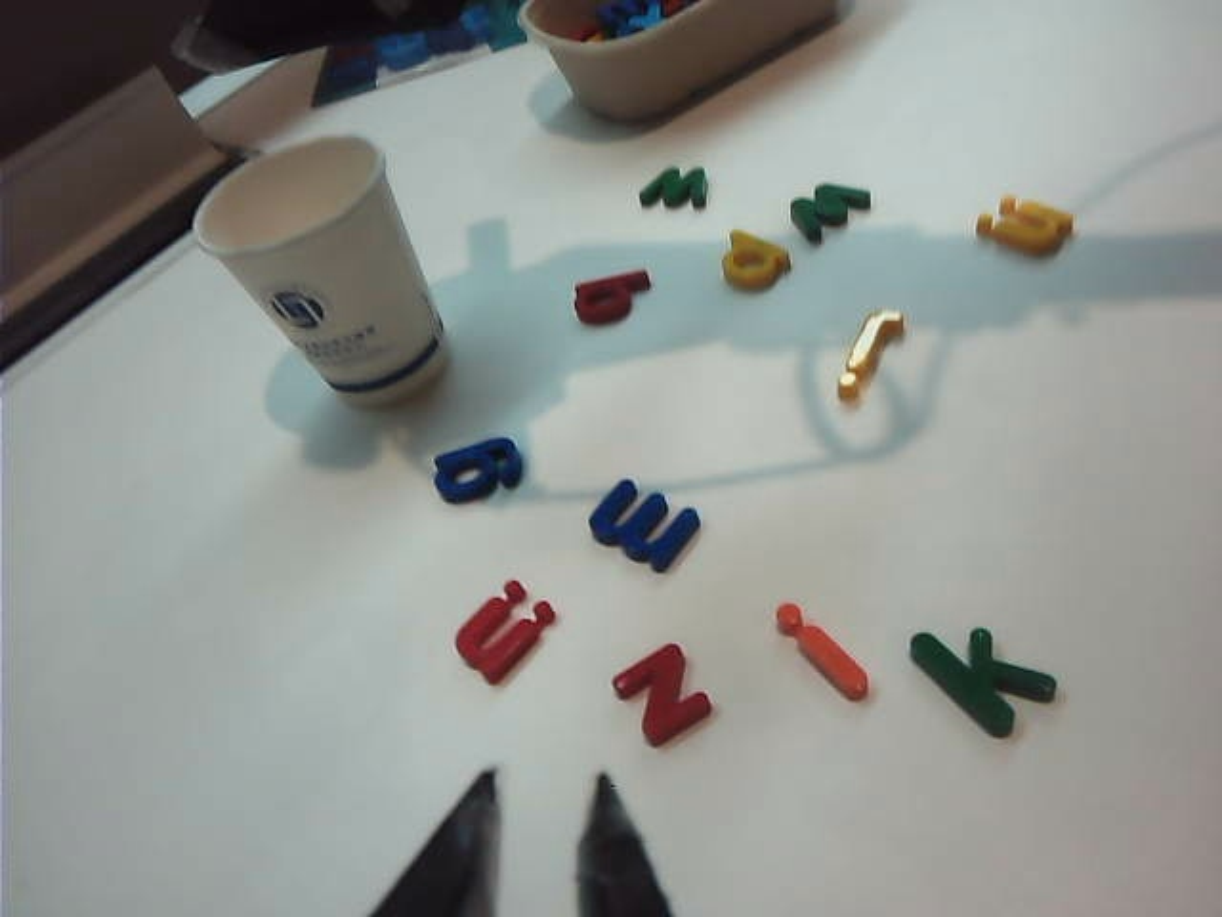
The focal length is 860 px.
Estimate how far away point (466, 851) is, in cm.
8.2
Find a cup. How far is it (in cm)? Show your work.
Location: (327, 268)
Edges: (277, 328), (400, 214)
Apparent span = sqrt((400 - 277)^2 + (328 - 214)^2) = 168 px
Physical span ≈ 6.3 cm
Depth = focal length * physical span / apparent span = 860 * 6.3 / 168 = 32.2 cm
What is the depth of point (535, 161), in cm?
46.3
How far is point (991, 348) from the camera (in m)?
0.298
